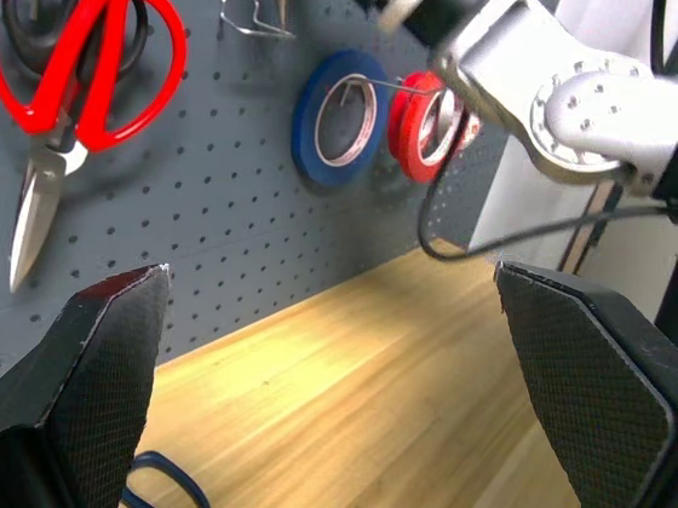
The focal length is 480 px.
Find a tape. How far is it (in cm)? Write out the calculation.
Pixel: (337, 70)
Opposite edges: (317, 181), (363, 54)
Size in pixels = sqrt((363 - 317)^2 + (181 - 54)^2) = 135 px
Real size: about 11.1 cm
Distance from the camera = focal length * real size / size in pixels = 480 * 11.1 / 135 = 39.5 cm
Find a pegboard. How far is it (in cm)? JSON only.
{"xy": [202, 195], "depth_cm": 35.4}
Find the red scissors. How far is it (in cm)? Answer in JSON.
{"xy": [76, 61], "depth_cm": 21.0}
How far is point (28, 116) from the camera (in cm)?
21.0
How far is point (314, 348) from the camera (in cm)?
44.2
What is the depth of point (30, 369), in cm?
6.5
